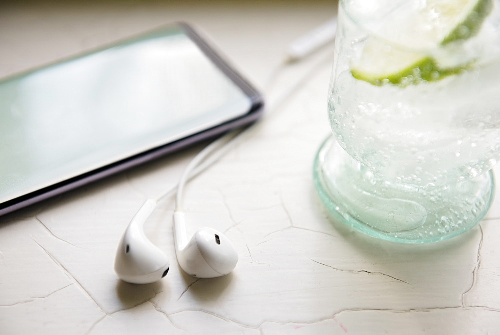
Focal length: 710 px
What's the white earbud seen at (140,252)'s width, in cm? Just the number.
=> 1.8
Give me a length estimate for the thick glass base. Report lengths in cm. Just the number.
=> 7.1
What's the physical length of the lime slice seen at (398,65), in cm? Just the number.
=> 4.0
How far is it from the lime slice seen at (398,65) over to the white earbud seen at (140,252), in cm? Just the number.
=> 11.5
